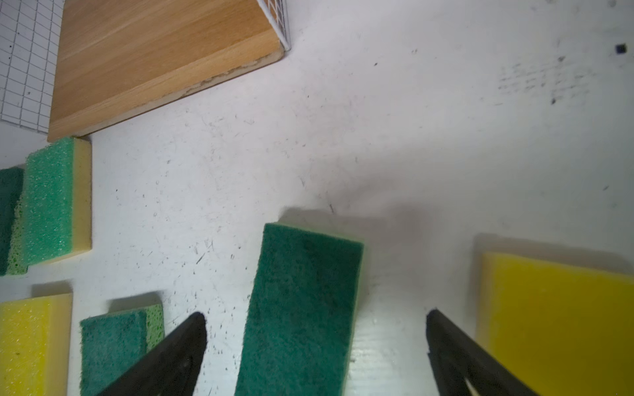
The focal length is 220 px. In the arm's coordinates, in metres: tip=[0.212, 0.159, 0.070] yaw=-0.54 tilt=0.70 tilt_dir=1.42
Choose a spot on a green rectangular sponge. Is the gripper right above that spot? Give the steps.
Green rectangular sponge: pixel (300, 318)
Spot straight below the gripper: (335, 295)
Error right in the image ≈ -0.023 m
Error up in the image ≈ -0.015 m
Image right, in the arm's axes = (cos(yaw), sin(yaw)) = (cos(-0.54), sin(-0.54)) = (0.858, -0.514)
Image up, in the arm's axes = (-sin(yaw), cos(yaw)) = (0.514, 0.858)
Move = error right × image right + error up × image up = -0.023 × (0.858, -0.514) + (-0.015) × (0.514, 0.858) = (-0.027, -0.001) m
New position = tip + move = (0.212, 0.159) + (-0.027, -0.001) = (0.185, 0.158) m
Distance to move = √((-0.027)² + (-0.001)²) = 0.027 m
Lined up (within 0.02 m)? 0.027 ≥ 0.02, so no
